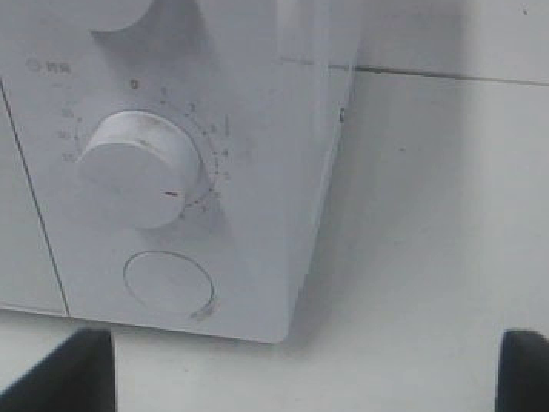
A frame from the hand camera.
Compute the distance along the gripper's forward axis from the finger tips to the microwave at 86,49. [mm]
136mm

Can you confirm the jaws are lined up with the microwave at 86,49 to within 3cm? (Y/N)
N

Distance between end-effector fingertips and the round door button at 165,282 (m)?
0.185m

